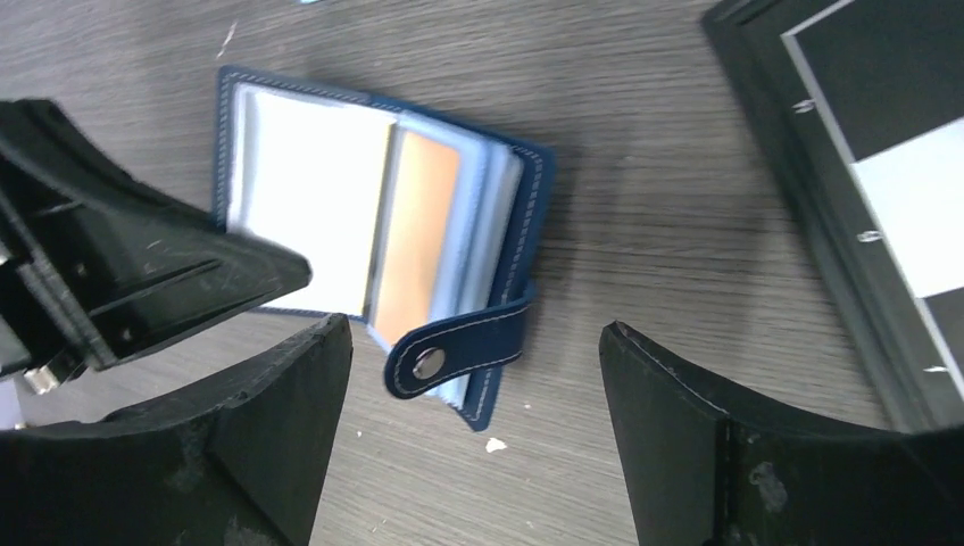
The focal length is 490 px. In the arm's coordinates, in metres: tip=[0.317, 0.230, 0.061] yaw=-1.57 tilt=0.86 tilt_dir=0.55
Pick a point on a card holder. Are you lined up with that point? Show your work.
Card holder: at (466, 344)
Going straight down, the gripper lands at: (478, 328)
Gap right in the picture ~ -0.004 m
Gap up in the picture ~ -0.005 m
Picture right, in the arm's axes = (cos(yaw), sin(yaw)) = (cos(-1.57), sin(-1.57)) = (0.001, -1.000)
Picture up, in the arm's axes = (-sin(yaw), cos(yaw)) = (1.000, 0.001)
Move = gap right * picture right + gap up * picture up = -0.004 * (0.001, -1.000) + (-0.005) * (1.000, 0.001) = (-0.005, 0.004) m
Target = tip + move = (0.317, 0.230) + (-0.005, 0.004) = (0.312, 0.234) m
Length of the move = sqrt((-0.005)**2 + 0.004**2) = 0.006 m
Lined up (within 0.02 m)? 0.006 < 0.02, so yes
